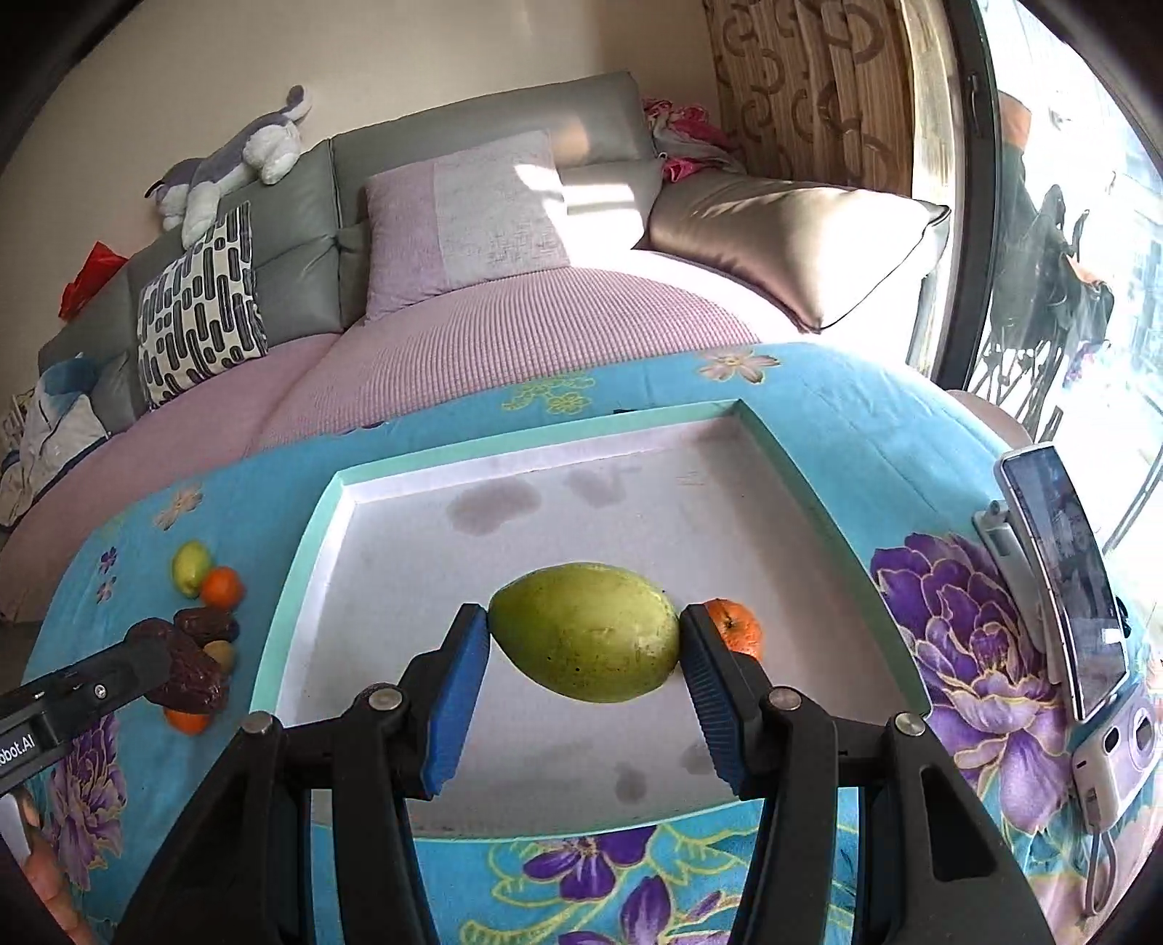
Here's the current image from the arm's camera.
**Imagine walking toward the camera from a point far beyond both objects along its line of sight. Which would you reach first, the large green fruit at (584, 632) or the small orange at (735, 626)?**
the small orange

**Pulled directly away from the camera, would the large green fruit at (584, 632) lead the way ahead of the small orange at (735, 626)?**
no

